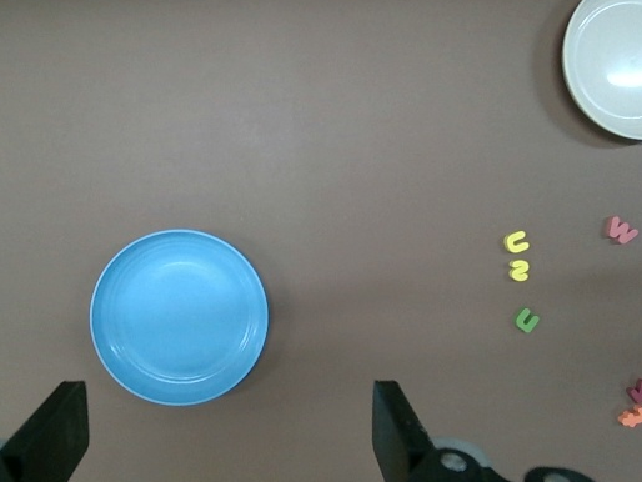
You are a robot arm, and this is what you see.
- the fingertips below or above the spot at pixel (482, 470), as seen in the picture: above
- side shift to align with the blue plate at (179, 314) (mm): 86 to the left
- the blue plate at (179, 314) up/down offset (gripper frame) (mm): 94 down
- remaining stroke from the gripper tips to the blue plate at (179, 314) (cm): 38.6
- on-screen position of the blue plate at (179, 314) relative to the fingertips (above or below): above
